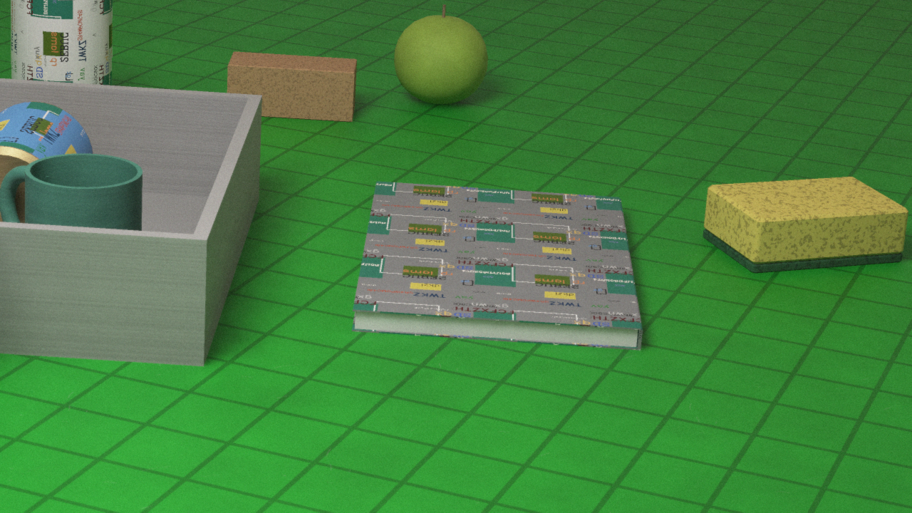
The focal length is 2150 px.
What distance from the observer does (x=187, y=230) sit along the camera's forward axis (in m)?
1.409

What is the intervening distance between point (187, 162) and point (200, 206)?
0.114ft

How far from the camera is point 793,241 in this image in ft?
4.623

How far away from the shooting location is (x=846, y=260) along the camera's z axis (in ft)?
4.690

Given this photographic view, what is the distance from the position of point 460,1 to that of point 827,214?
76.2 cm

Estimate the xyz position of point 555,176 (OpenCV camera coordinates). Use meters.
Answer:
(0.073, -0.059, 1.581)

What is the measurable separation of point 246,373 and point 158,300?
0.209 feet

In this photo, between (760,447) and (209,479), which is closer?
(209,479)

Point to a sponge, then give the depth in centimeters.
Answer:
(804, 224), 140.8 centimeters

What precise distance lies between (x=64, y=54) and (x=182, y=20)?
396 mm

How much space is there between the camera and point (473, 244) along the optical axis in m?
1.385

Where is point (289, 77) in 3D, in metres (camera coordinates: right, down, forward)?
(-0.129, -0.139, 1.668)

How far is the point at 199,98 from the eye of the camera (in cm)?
145.4

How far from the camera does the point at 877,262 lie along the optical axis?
1.439 metres

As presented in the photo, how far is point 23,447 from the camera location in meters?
1.091

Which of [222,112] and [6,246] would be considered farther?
[222,112]

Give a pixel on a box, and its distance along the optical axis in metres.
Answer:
[296, 85], 1.670 metres

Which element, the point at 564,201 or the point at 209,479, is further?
the point at 564,201

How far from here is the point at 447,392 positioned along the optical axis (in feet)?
3.906
